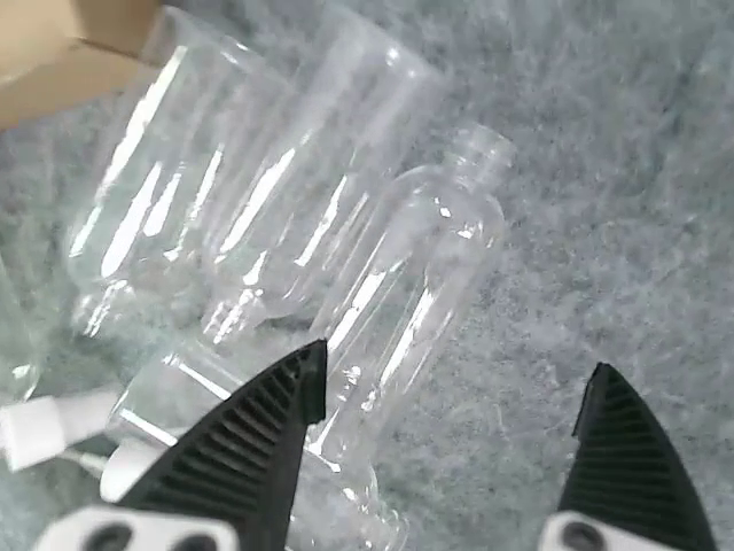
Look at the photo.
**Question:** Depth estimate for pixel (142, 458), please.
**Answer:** Around 20.9 centimetres.

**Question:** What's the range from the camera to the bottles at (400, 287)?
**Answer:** Around 18.8 centimetres.

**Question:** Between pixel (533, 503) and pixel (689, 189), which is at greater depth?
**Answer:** Pixel (533, 503).

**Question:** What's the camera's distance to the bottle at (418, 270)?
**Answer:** Around 18.6 centimetres.

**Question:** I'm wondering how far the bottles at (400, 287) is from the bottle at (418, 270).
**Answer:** Around 0.9 centimetres.

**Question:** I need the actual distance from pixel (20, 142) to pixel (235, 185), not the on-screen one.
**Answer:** Around 8.6 centimetres.

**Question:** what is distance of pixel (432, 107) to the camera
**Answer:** Around 17.6 centimetres.

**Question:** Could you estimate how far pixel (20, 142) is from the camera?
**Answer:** Around 19.6 centimetres.

